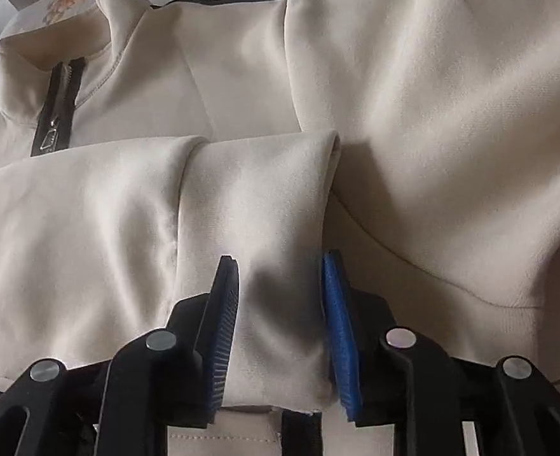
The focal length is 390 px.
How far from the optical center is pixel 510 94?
114 mm

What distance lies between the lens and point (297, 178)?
0.139 meters

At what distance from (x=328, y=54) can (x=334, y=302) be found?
0.415 feet

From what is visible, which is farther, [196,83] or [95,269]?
[196,83]

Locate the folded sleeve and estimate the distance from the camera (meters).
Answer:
(91,235), 0.168 meters

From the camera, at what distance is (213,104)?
0.664 ft

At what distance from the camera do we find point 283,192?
5.47 inches

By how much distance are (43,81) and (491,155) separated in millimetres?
318

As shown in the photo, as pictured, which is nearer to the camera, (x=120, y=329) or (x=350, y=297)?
(x=350, y=297)

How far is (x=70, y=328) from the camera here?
0.513ft

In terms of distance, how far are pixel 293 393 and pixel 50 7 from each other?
0.557 meters

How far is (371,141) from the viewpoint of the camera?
143 mm

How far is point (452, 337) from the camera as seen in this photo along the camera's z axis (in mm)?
116

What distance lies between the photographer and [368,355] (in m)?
0.079

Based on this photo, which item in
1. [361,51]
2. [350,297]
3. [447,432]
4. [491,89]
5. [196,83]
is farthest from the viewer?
[196,83]

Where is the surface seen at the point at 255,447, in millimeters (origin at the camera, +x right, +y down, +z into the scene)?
(-9, 84, 132)

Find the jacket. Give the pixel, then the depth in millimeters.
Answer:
(504, 82), 116 millimeters

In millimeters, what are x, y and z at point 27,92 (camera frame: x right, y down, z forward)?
(-208, -103, 258)

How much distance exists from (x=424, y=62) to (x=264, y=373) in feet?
0.413
